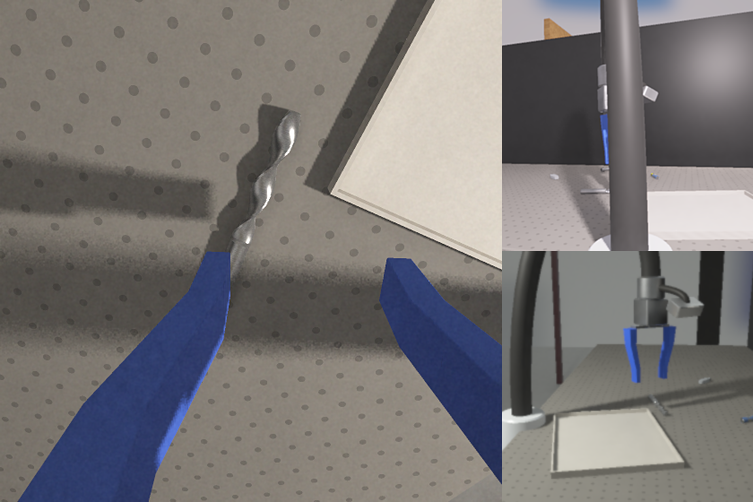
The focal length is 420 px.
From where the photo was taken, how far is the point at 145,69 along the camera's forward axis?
7.79 inches

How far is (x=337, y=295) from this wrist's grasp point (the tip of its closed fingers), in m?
0.088

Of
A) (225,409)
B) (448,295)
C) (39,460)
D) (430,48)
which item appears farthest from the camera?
(39,460)

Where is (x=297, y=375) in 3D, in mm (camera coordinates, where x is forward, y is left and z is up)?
(275, -31, -82)

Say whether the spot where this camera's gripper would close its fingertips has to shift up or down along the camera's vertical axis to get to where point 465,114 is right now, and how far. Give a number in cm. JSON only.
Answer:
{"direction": "up", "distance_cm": 7.6}

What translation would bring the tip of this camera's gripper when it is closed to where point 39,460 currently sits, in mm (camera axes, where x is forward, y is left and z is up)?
(153, 183, -149)

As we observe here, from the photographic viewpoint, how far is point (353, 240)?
0.760 ft

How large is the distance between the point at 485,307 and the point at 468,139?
104 millimetres

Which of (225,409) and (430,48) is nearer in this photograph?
(430,48)

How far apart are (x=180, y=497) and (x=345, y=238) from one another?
252 mm

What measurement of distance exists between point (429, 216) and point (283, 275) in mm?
85

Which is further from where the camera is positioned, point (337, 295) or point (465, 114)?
point (337, 295)

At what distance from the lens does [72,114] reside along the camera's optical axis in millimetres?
208

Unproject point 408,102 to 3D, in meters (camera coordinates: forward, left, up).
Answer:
(0.197, -0.074, 0.070)

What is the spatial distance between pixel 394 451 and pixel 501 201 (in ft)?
0.632

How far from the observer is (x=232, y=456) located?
0.310 metres

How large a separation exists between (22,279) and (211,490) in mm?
215

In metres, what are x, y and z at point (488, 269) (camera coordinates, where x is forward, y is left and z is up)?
(0.237, -0.135, -0.011)

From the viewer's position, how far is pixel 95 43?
0.636 feet

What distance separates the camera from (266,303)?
0.252m

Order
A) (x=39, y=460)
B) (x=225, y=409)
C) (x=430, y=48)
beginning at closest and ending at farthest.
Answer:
(x=430, y=48), (x=225, y=409), (x=39, y=460)

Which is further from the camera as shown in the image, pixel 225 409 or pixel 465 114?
pixel 225 409

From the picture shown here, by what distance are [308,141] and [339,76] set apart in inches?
1.28

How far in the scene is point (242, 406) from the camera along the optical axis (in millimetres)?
288

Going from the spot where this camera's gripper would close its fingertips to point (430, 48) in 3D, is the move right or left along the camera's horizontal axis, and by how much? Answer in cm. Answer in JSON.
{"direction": "right", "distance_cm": 5.9}

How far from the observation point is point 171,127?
209 mm

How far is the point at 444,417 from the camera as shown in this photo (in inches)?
11.26
